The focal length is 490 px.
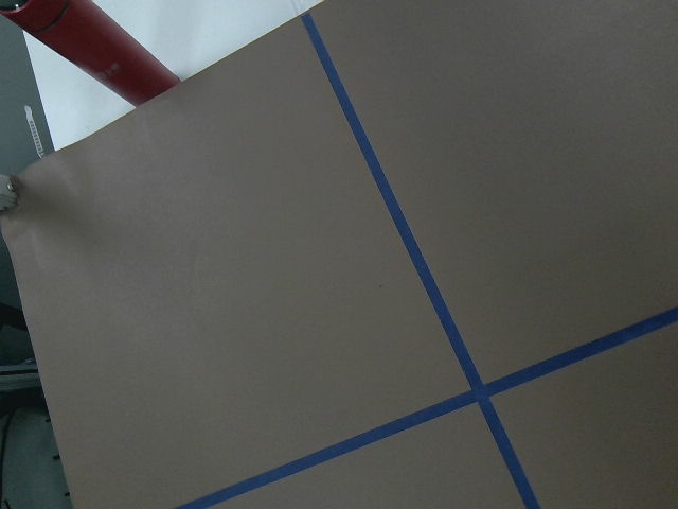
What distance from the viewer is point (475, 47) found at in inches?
17.45

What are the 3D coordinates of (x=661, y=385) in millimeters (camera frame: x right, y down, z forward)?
(241, 96, 368)

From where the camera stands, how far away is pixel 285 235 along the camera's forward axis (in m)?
0.460

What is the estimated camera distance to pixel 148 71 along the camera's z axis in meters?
0.553

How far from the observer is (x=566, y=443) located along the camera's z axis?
37.8 centimetres

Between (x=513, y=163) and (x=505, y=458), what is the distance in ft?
0.788

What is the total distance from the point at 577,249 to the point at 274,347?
0.885ft

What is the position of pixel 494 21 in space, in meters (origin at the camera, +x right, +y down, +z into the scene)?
(0.139, -0.212, 0.443)

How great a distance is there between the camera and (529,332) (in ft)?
1.299

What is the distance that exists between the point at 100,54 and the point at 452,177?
370mm

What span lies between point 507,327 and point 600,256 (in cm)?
9.2

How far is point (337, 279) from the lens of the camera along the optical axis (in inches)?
17.37

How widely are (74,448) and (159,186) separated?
270 millimetres

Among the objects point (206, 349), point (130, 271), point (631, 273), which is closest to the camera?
point (631, 273)

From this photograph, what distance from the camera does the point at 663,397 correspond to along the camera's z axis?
36.6 cm

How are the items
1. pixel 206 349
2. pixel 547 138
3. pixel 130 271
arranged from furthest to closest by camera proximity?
pixel 130 271 > pixel 206 349 > pixel 547 138

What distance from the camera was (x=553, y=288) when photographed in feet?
1.301

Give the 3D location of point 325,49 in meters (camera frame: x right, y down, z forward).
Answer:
(-0.013, -0.203, 0.480)

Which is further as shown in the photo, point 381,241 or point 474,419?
point 381,241

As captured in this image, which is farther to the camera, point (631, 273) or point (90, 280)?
point (90, 280)

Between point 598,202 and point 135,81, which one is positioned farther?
point 135,81

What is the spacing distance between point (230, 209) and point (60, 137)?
318 mm

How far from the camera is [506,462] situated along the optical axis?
385 millimetres
